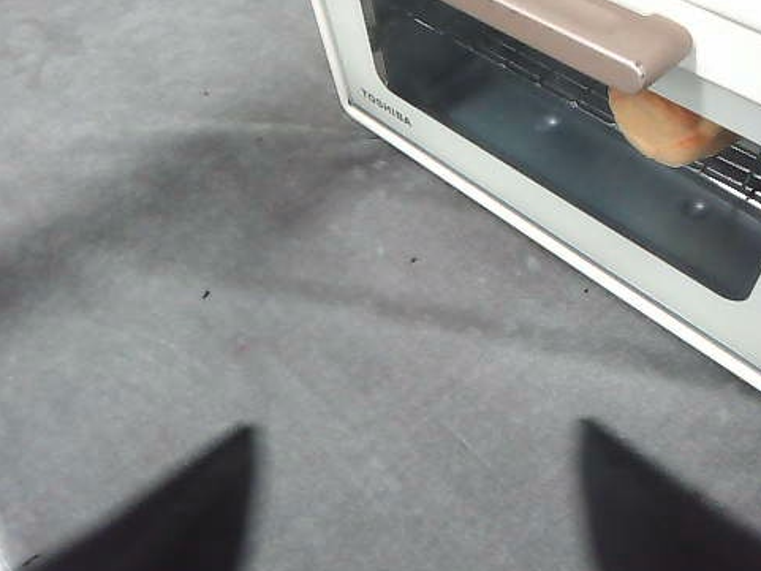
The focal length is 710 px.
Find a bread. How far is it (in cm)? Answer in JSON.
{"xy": [660, 128], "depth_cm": 30.4}
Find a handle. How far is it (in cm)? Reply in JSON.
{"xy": [620, 46], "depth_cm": 21.9}
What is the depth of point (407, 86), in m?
0.423
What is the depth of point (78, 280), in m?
0.439
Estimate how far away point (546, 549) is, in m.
0.323
